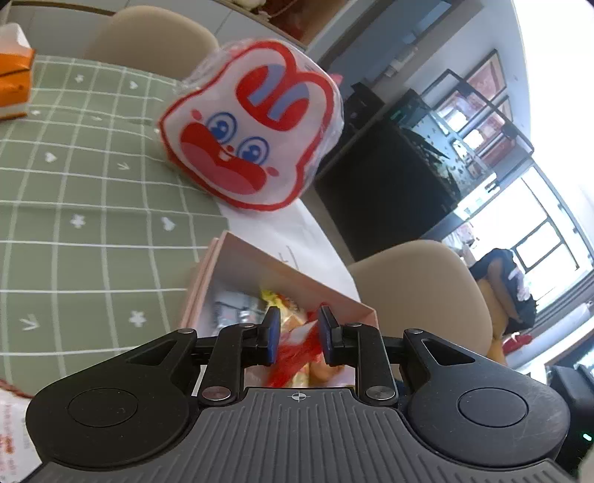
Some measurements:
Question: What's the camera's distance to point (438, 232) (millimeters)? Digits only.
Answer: 1864

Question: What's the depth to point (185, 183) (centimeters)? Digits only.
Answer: 33.3

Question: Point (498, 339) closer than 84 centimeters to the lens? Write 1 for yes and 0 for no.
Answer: 0

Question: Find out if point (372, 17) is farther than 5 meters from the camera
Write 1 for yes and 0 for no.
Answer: 0

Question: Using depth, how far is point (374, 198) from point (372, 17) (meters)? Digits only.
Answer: 2.137

